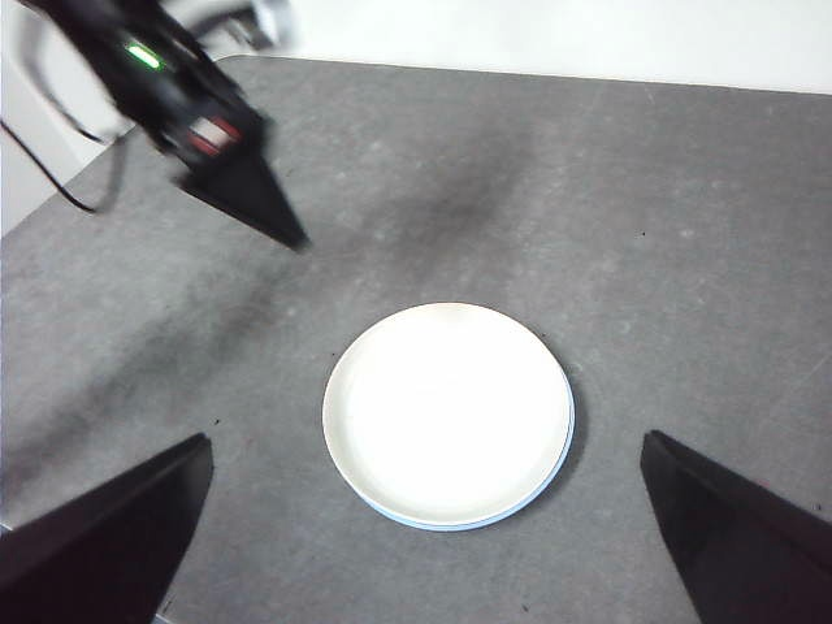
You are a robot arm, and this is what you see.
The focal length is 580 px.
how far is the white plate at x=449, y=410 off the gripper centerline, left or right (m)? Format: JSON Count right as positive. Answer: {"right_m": 0.019}
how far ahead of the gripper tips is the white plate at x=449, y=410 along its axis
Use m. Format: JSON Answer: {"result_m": 0.337}
